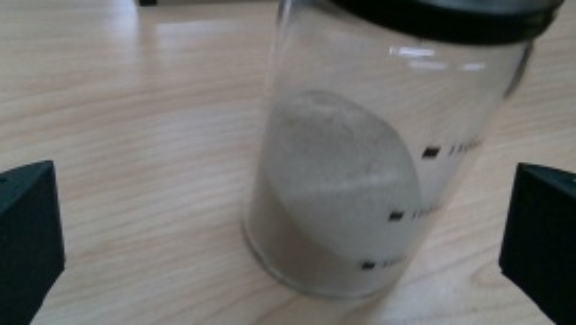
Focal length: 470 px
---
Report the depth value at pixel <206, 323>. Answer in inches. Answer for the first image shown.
5.2
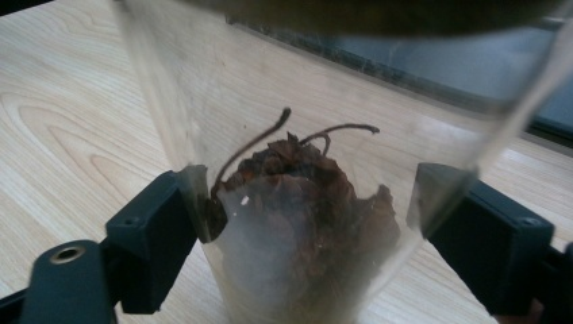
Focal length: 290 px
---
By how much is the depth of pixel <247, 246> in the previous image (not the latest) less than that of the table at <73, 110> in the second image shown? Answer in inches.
2.8
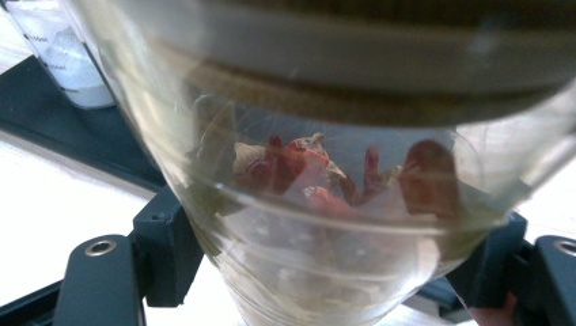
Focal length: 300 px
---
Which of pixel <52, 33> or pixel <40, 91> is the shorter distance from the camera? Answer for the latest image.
pixel <52, 33>
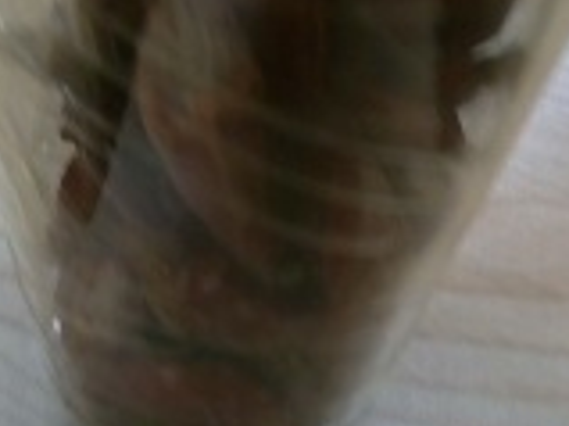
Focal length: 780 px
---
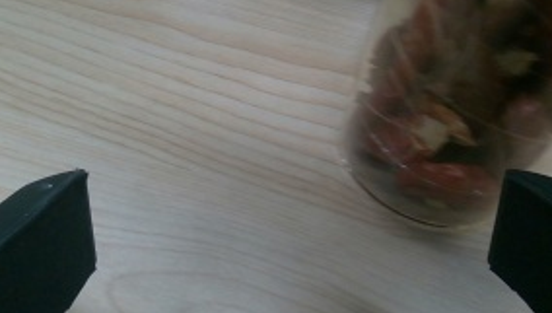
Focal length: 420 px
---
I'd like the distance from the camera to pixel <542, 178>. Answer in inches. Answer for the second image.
7.7
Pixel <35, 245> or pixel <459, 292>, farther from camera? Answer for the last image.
pixel <459, 292>
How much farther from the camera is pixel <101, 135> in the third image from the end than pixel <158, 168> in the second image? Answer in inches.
1.2
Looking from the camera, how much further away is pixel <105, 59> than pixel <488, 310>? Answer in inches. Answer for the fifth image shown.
1.9
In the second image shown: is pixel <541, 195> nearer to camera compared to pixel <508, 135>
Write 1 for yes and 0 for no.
1
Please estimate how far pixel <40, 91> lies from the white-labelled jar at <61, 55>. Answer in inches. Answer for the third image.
2.9
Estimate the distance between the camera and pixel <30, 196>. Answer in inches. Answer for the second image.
6.8
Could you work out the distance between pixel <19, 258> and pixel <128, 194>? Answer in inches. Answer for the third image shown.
2.7
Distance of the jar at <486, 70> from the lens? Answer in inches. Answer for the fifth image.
3.9
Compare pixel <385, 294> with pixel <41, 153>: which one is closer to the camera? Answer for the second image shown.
pixel <385, 294>
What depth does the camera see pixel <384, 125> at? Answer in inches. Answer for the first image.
4.0
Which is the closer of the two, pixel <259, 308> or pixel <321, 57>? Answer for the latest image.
pixel <259, 308>
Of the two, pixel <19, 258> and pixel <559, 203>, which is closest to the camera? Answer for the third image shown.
pixel <19, 258>
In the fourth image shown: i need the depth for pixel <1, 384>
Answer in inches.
5.0
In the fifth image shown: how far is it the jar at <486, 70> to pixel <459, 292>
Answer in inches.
2.5
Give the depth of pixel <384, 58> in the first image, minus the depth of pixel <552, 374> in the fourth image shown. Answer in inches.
-1.9
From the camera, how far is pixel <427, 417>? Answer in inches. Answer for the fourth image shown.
5.3
